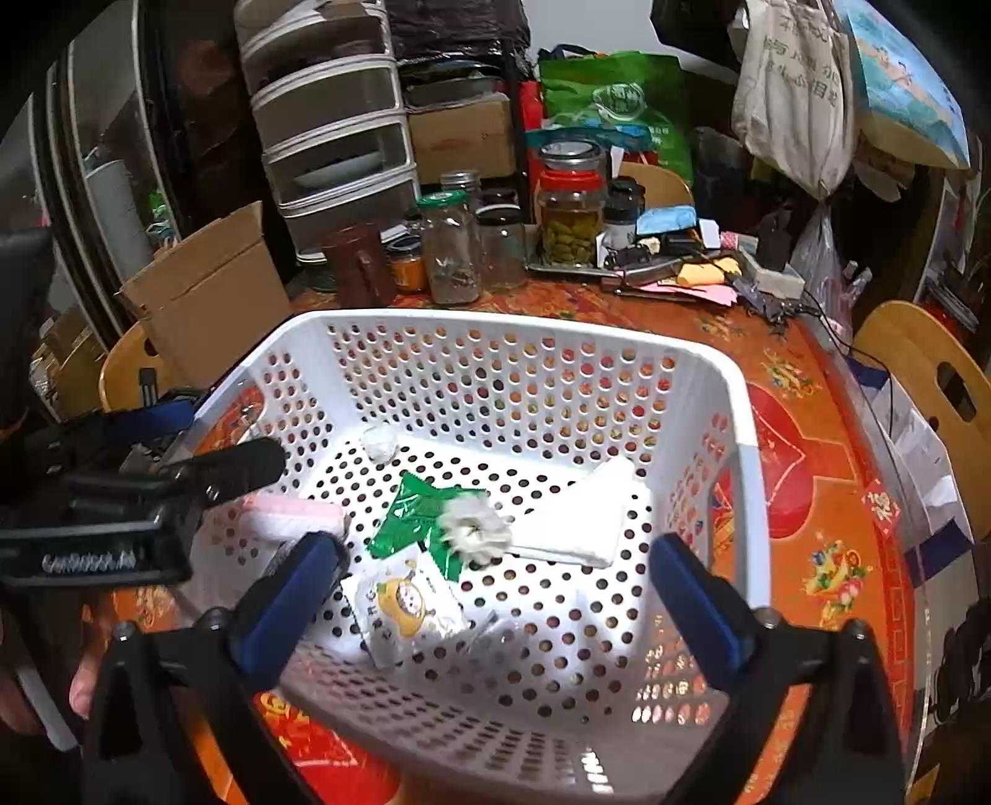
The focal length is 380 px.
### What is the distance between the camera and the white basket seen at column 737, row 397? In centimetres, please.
approx. 15.0 centimetres

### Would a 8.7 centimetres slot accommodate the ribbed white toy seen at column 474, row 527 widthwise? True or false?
true

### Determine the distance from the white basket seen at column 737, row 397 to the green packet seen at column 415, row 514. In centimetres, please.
approx. 20.8 centimetres

